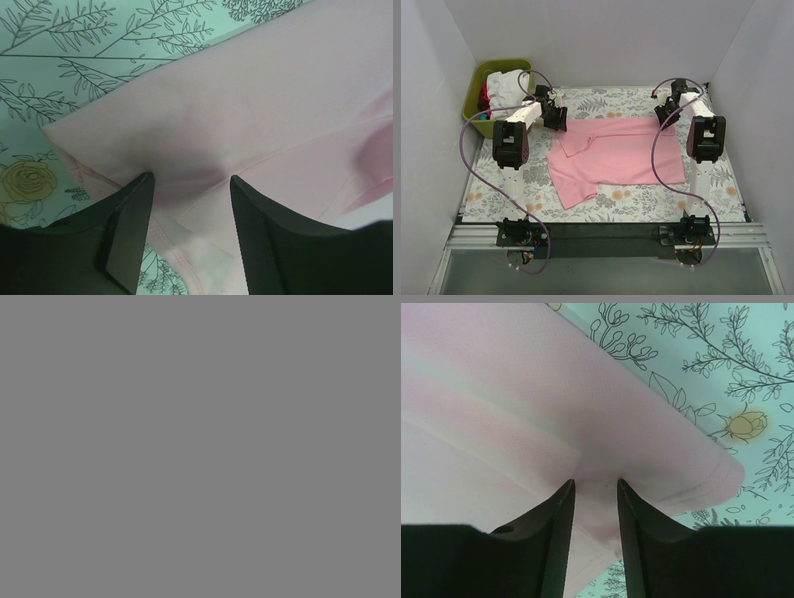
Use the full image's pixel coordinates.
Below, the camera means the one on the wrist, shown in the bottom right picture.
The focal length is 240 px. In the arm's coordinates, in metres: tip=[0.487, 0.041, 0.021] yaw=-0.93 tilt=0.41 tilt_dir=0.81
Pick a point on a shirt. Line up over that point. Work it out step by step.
Shirt: pixel (493, 396)
Going straight down, the gripper lands at: (596, 478)
Gap right in the picture: about -0.057 m
Gap up in the picture: about 0.052 m
Picture right, in the arm's axes = (cos(yaw), sin(yaw)) = (cos(-0.93), sin(-0.93)) = (0.598, -0.802)
Picture up, in the arm's axes = (-sin(yaw), cos(yaw)) = (0.802, 0.598)
Move = gap right * picture right + gap up * picture up = -0.057 * (0.598, -0.802) + 0.052 * (0.802, 0.598) = (0.008, 0.077) m
Target = tip + move = (0.487, 0.041) + (0.008, 0.077) = (0.495, 0.118) m
Length of the move = sqrt(0.008^2 + 0.077^2) = 0.077 m
Already lined up (within 0.02 m)? 0.077 >= 0.02, so no
